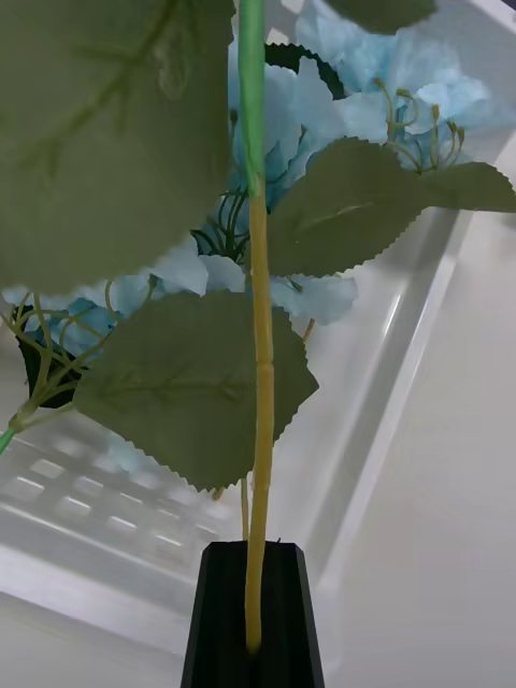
Camera distance of the spot at pixel [75, 505]?
A: 9.9 inches
B: 14.1 inches
C: 7.0 inches
A
I need the depth offset of the spot at pixel [482, 216] relative to the spot at pixel [398, 406], please.
A: 1.7 inches
B: 3.3 inches
B
Estimate the camera's range to the spot at pixel [489, 119].
A: 18.8 inches
B: 11.4 inches
B
What's the straight distance from the spot at pixel [192, 571] over to the spot at pixel [398, 406]?
A: 11.8 inches
B: 3.8 inches
C: 6.7 inches
D: 2.2 inches
C
Give me the direct distance from the spot at pixel [350, 57] to the spot at pixel [489, 119].
A: 4.1 inches
B: 10.1 inches
C: 6.5 inches
A
